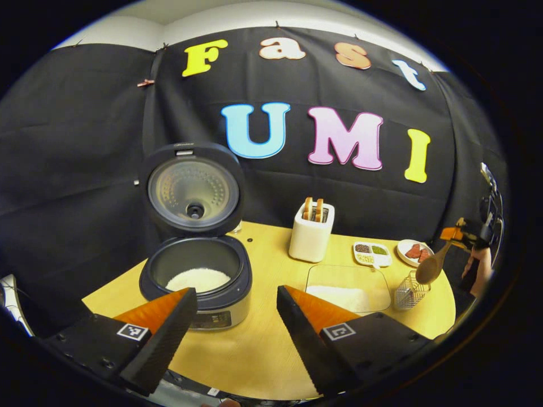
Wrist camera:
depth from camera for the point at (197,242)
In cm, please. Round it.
Approximately 41 cm.

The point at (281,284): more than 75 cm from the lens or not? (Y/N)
N

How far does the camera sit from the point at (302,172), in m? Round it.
Estimated at 0.79 m.

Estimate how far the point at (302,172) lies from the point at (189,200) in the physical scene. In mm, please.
~542 mm

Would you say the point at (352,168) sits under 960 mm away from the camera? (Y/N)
Y

